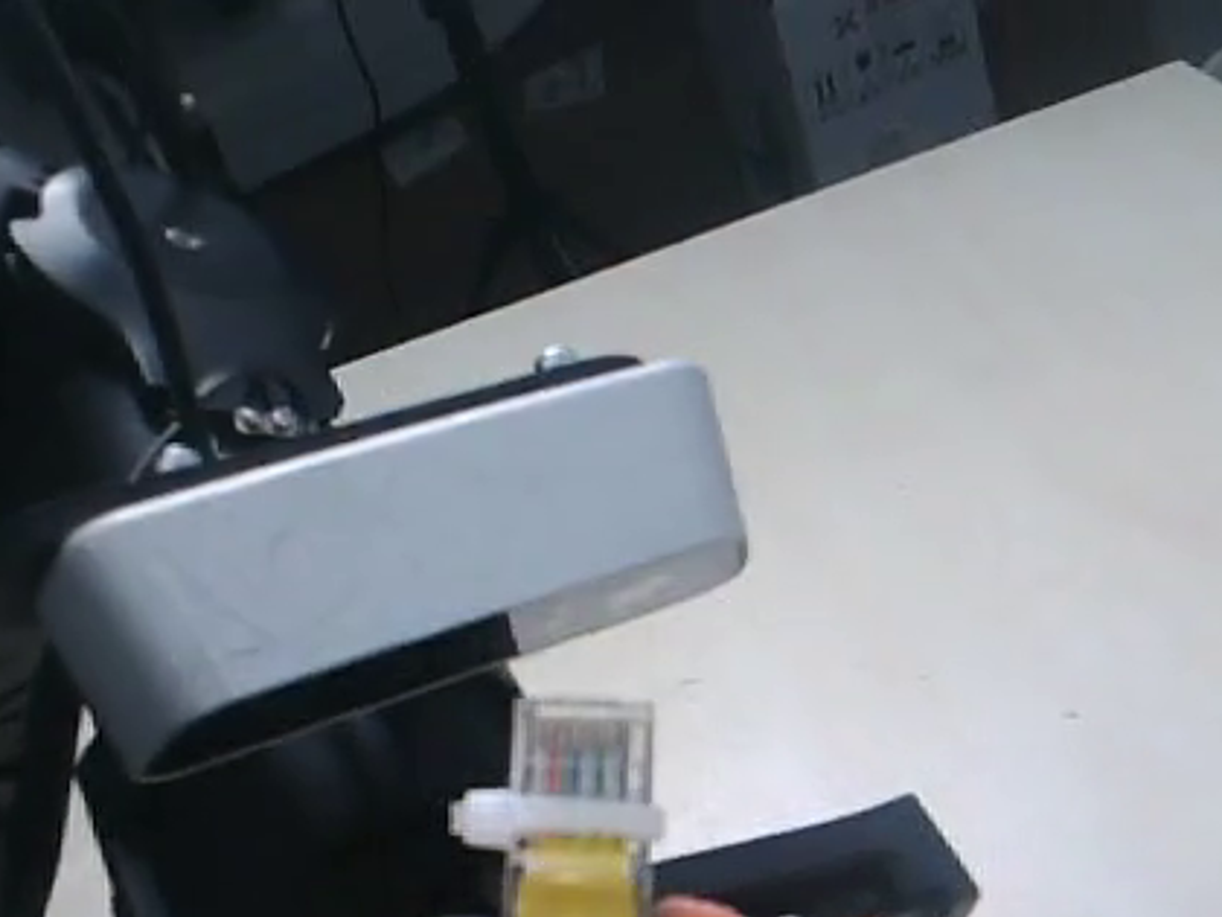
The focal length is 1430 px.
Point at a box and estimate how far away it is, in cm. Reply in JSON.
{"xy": [839, 88], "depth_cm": 164.8}
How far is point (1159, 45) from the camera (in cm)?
165.6
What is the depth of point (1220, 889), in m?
0.436
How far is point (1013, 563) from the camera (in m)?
0.577
